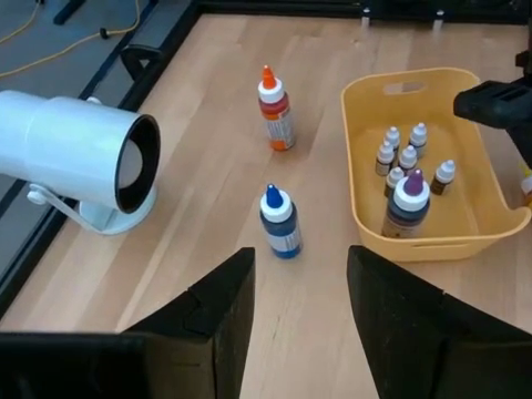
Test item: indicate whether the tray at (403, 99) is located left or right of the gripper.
right

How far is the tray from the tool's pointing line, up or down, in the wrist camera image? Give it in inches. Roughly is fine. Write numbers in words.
up by one inch

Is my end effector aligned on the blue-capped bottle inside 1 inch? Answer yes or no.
no

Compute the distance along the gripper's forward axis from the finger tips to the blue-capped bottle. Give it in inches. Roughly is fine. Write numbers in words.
eight inches

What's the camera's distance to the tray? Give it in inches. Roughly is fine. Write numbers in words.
sixteen inches

